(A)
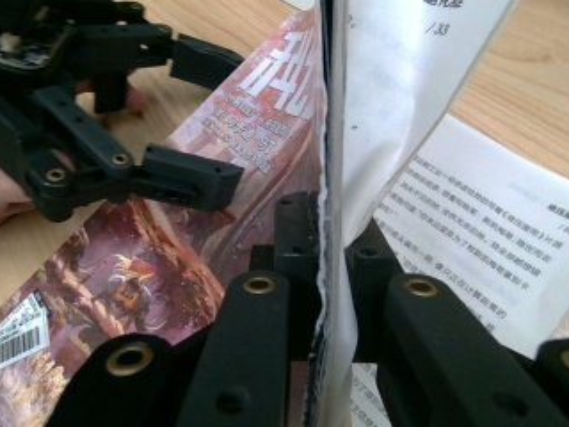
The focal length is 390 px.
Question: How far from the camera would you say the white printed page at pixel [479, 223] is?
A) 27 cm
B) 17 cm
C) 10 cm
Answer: B

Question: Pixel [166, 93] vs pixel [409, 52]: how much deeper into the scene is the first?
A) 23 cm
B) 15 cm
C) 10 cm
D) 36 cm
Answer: B

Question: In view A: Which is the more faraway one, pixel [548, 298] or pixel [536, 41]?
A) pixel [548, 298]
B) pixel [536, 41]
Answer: B

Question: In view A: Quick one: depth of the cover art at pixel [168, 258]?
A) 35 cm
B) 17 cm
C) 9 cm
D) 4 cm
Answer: B

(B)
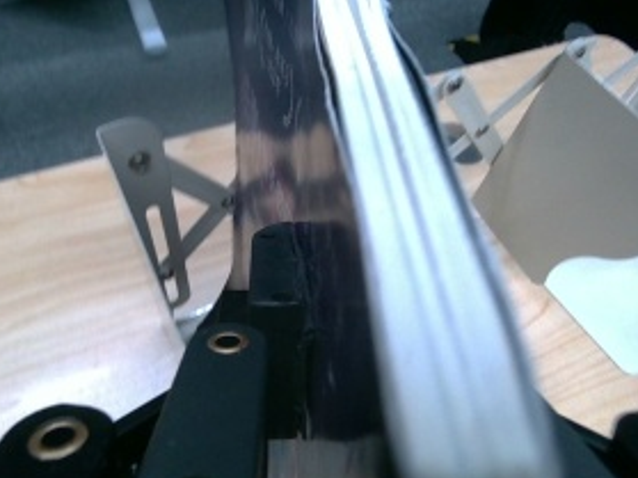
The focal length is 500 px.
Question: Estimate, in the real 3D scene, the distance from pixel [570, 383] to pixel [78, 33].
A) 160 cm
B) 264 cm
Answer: A

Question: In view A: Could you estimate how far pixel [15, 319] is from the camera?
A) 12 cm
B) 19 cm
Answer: B

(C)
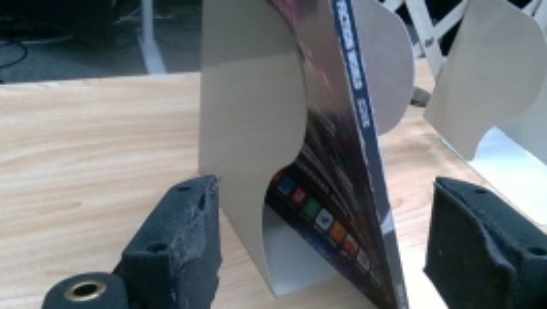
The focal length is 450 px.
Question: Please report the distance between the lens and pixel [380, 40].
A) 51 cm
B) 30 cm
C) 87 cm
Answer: B

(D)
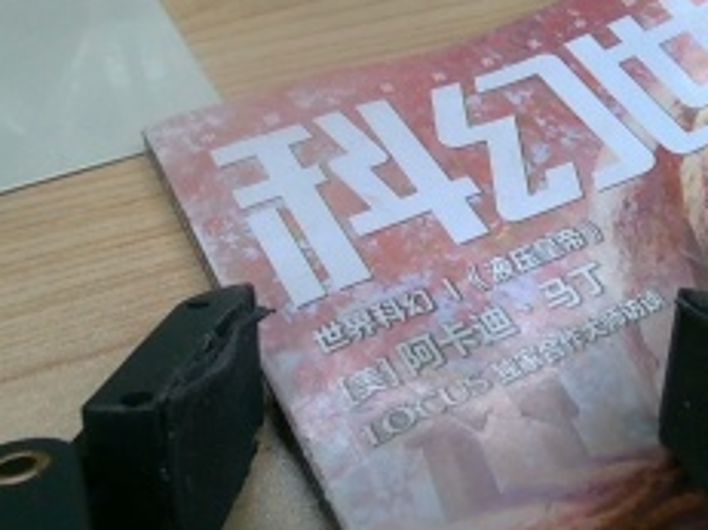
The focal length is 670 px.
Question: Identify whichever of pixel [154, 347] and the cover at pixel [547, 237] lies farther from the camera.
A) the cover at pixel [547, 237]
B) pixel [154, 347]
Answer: A

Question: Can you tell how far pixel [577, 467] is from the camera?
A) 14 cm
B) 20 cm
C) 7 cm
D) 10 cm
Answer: D

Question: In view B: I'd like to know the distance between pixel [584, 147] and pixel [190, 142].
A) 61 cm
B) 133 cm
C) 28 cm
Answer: C

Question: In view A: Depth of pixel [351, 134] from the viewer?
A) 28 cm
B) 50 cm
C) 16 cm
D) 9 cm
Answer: D

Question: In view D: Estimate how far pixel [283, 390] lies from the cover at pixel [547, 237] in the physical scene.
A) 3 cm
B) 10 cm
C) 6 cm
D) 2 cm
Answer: C

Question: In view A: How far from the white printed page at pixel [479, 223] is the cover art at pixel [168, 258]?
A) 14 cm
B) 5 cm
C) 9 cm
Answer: A

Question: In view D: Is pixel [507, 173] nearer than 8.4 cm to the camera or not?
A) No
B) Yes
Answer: A

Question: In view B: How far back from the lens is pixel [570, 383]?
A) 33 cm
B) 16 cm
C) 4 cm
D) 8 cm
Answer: A

